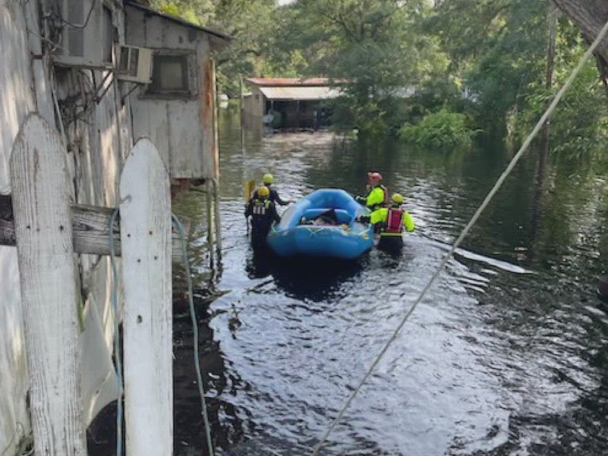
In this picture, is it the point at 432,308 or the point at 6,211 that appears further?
the point at 432,308

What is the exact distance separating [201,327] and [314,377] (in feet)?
7.55

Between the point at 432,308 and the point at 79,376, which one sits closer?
the point at 79,376

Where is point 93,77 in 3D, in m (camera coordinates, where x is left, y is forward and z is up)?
(2.29, 6.64, 1.64)

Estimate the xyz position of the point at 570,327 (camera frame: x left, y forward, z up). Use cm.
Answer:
(-416, 965, -155)

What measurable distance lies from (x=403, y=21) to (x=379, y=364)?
2967 cm

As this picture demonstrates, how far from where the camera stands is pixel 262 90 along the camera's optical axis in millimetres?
40468

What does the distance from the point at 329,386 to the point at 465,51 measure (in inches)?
1102

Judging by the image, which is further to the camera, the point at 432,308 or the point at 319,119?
the point at 319,119

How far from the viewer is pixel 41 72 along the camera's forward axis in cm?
512

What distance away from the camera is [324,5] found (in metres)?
35.5

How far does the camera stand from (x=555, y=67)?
26103 mm

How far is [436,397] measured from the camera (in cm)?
756

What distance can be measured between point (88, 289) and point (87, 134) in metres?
1.70

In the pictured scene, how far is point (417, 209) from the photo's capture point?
18223 millimetres

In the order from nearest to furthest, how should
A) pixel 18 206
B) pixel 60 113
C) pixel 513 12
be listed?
1. pixel 18 206
2. pixel 60 113
3. pixel 513 12

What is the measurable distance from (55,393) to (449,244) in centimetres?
1330

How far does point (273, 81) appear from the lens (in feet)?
139

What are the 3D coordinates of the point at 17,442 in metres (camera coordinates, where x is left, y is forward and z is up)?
(1.82, 3.89, -1.36)

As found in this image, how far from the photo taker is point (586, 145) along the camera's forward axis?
1016cm

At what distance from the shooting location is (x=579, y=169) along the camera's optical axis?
2411 cm

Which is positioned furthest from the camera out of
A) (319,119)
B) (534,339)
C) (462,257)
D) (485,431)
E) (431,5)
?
(319,119)

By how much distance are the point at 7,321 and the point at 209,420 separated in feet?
11.2
